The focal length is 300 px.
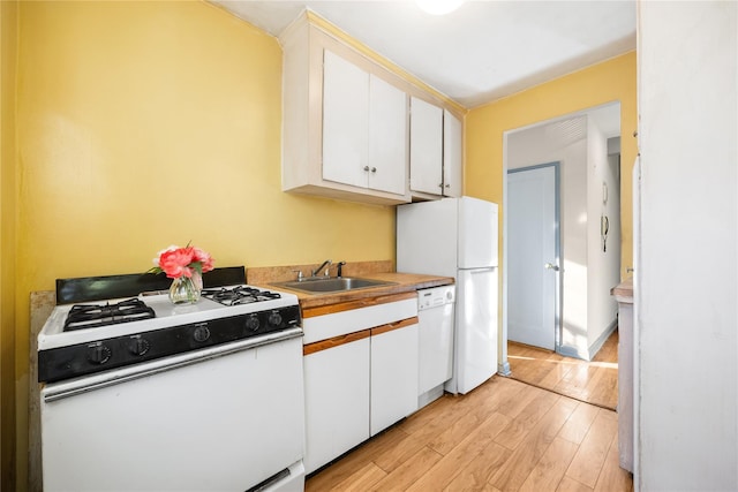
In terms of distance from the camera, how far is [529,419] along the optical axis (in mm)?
1929

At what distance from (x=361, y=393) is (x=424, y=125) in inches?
80.6

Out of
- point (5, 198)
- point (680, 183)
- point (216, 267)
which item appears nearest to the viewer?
point (680, 183)

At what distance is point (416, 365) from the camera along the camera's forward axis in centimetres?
191

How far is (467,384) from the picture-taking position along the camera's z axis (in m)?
2.22

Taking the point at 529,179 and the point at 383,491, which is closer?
the point at 383,491

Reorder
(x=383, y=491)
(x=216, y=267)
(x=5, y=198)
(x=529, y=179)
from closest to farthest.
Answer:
(x=5, y=198) → (x=383, y=491) → (x=216, y=267) → (x=529, y=179)

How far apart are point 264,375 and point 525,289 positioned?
312 cm

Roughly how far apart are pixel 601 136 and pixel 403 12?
3056 millimetres

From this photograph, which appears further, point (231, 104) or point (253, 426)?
point (231, 104)

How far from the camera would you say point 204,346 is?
1.06m

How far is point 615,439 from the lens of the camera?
1.73 m

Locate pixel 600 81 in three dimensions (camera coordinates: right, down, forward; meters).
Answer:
(1.72, -1.23, 2.20)

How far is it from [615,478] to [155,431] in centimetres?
203

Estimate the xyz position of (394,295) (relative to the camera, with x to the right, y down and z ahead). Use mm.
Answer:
(156, 298, 1778)

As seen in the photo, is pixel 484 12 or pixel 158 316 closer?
pixel 158 316

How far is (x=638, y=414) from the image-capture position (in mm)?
1019

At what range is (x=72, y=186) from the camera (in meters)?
1.28

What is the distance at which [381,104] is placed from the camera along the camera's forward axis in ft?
6.85

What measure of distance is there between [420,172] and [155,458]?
2.23 m

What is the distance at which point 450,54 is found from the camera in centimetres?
212

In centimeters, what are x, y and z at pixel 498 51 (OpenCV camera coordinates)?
(91, -136, 207)

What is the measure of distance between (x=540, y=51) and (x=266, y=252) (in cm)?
234
